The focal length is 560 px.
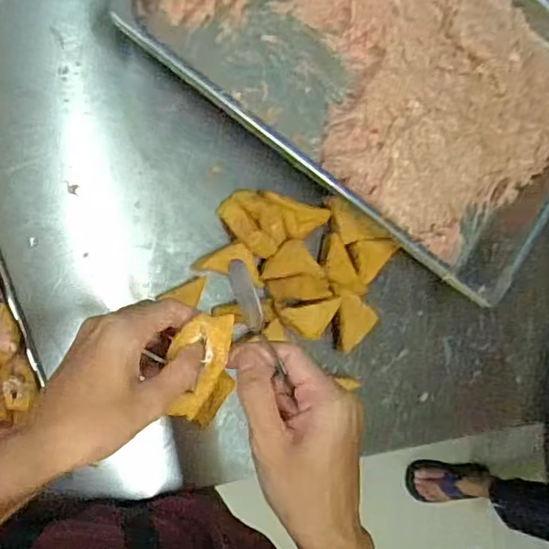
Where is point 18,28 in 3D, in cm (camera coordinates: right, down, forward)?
(-65.4, -62.5, 141.6)

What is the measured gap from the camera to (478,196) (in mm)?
793

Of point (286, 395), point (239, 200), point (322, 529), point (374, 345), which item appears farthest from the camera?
point (374, 345)

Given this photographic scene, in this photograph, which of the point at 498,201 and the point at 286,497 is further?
the point at 498,201

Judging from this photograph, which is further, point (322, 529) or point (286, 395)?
point (286, 395)

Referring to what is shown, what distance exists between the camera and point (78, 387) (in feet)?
1.026

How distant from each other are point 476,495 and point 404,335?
1568 mm

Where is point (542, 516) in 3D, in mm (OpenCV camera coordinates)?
(976, 917, 2243)

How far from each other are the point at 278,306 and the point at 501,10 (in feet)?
1.417

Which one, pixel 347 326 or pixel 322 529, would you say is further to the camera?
pixel 347 326

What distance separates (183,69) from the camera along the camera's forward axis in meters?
0.590

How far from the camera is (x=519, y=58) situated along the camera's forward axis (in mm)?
800

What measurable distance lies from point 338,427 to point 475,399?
1.741 feet

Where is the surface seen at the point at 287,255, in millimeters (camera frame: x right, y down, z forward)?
(10, -19, 684)

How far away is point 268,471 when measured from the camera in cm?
35.5

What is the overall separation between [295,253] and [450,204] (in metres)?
0.188

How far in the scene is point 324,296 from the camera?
27.12 inches

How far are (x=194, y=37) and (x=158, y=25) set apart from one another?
0.041m

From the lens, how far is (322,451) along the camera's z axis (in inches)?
13.94

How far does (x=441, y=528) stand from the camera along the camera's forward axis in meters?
2.054

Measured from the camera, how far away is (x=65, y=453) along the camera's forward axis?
294 millimetres

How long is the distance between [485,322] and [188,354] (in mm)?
545

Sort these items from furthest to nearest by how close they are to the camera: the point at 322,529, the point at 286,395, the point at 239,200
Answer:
1. the point at 239,200
2. the point at 286,395
3. the point at 322,529
